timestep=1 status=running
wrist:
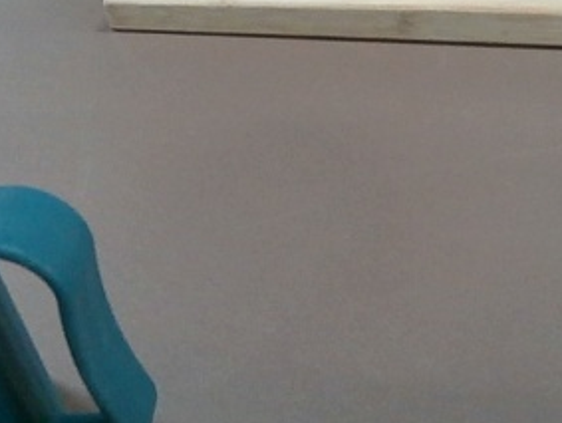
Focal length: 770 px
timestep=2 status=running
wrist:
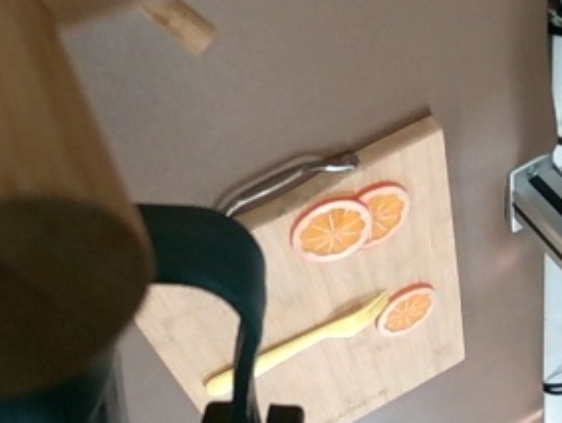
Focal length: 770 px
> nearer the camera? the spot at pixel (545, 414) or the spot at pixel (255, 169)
The spot at pixel (255, 169).
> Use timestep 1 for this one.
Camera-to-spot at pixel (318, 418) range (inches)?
About 7.7 inches.
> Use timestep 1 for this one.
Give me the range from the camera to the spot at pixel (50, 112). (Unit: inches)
About 13.2 inches.
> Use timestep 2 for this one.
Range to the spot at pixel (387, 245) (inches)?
About 22.5 inches.
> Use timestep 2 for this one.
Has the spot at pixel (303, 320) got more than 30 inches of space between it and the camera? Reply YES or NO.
NO.
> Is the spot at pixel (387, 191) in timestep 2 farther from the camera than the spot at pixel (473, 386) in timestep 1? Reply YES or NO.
YES.
